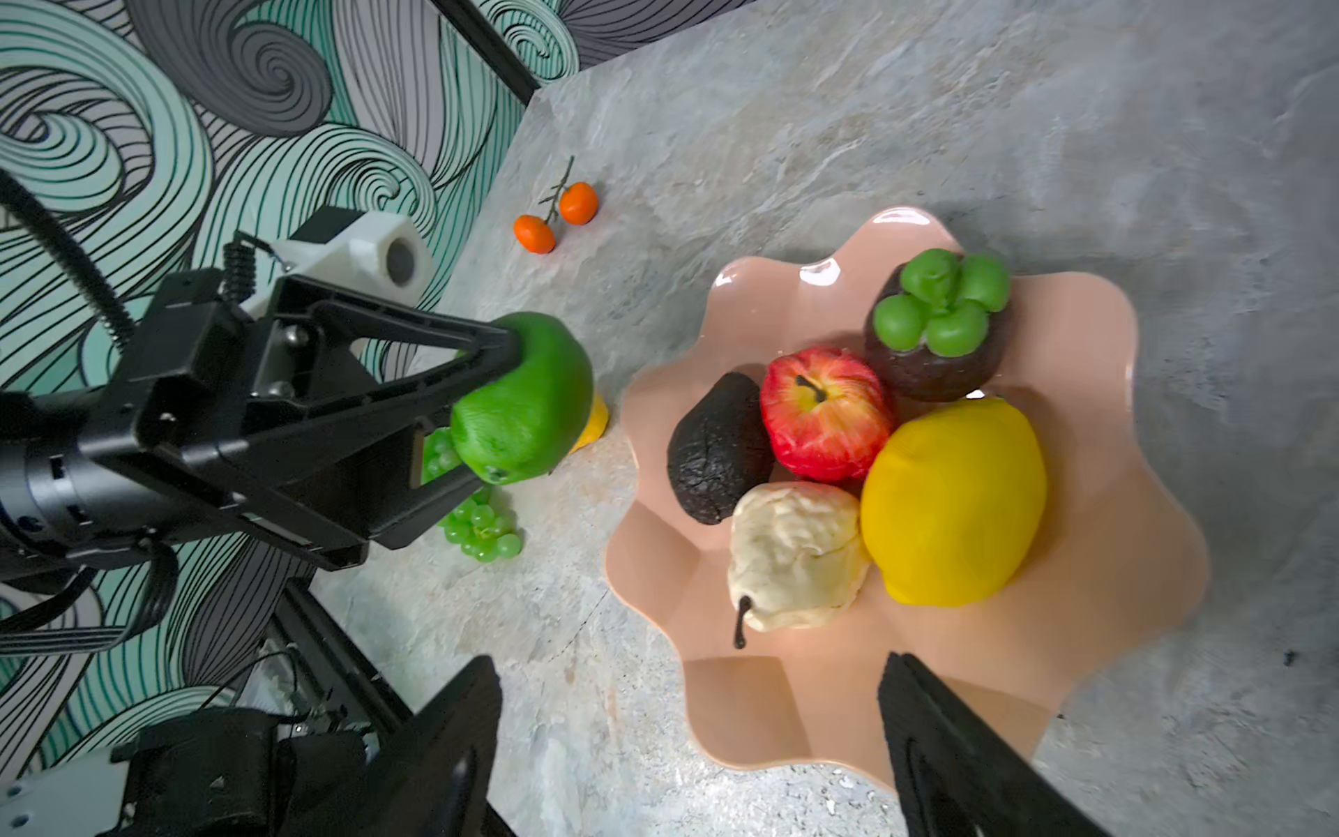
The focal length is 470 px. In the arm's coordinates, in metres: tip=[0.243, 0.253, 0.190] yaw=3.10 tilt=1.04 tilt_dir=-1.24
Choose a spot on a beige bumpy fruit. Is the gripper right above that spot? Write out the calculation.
Beige bumpy fruit: at (797, 559)
Going straight down, the gripper lands at: (860, 670)
Offset right in the image ≈ -0.009 m
Offset up in the image ≈ 0.040 m
Image right, in the arm's axes = (cos(yaw), sin(yaw)) = (cos(3.10), sin(3.10)) = (-0.999, 0.042)
Image up, in the arm's axes = (-sin(yaw), cos(yaw)) = (-0.042, -0.999)
Move = offset right × image right + offset up × image up = -0.009 × (-0.999, 0.042) + 0.040 × (-0.042, -0.999) = (0.007, -0.040) m
Target = tip + move = (0.243, 0.253) + (0.007, -0.040) = (0.250, 0.213) m
Length of the move = √(0.007² + (-0.040)²) = 0.041 m
Lined up (within 0.02 m)? 0.041 ≥ 0.02, so no
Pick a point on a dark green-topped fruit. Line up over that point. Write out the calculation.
Dark green-topped fruit: at (939, 326)
Going straight down, the gripper lands at: (860, 670)
Offset right in the image ≈ 0.062 m
Offset up in the image ≈ 0.112 m
Image right, in the arm's axes = (cos(yaw), sin(yaw)) = (cos(3.10), sin(3.10)) = (-0.999, 0.042)
Image up, in the arm's axes = (-sin(yaw), cos(yaw)) = (-0.042, -0.999)
Move = offset right × image right + offset up × image up = 0.062 × (-0.999, 0.042) + 0.112 × (-0.042, -0.999) = (-0.067, -0.109) m
Target = tip + move = (0.243, 0.253) + (-0.067, -0.109) = (0.176, 0.144) m
Length of the move = √((-0.067)² + (-0.109)²) = 0.128 m
Already lined up (within 0.02 m)? 0.128 ≥ 0.02, so no
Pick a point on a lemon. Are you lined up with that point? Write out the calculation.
Lemon: at (949, 499)
Going straight down, the gripper lands at: (860, 670)
Offset right in the image ≈ 0.052 m
Offset up in the image ≈ 0.054 m
Image right, in the arm's axes = (cos(yaw), sin(yaw)) = (cos(3.10), sin(3.10)) = (-0.999, 0.042)
Image up, in the arm's axes = (-sin(yaw), cos(yaw)) = (-0.042, -0.999)
Move = offset right × image right + offset up × image up = 0.052 × (-0.999, 0.042) + 0.054 × (-0.042, -0.999) = (-0.054, -0.052) m
Target = tip + move = (0.243, 0.253) + (-0.054, -0.052) = (0.189, 0.201) m
Length of the move = √((-0.054)² + (-0.052)²) = 0.075 m
Lined up (within 0.02 m)? 0.075 ≥ 0.02, so no
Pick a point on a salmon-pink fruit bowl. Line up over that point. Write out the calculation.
Salmon-pink fruit bowl: at (1086, 653)
Going straight down, the gripper lands at: (860, 670)
Offset right in the image ≈ 0.081 m
Offset up in the image ≈ 0.004 m
Image right, in the arm's axes = (cos(yaw), sin(yaw)) = (cos(3.10), sin(3.10)) = (-0.999, 0.042)
Image up, in the arm's axes = (-sin(yaw), cos(yaw)) = (-0.042, -0.999)
Move = offset right × image right + offset up × image up = 0.081 × (-0.999, 0.042) + 0.004 × (-0.042, -0.999) = (-0.081, -0.001) m
Target = tip + move = (0.243, 0.253) + (-0.081, -0.001) = (0.162, 0.252) m
Length of the move = √((-0.081)² + (-0.001)²) = 0.081 m
Already lined up (within 0.02 m)? 0.081 ≥ 0.02, so no
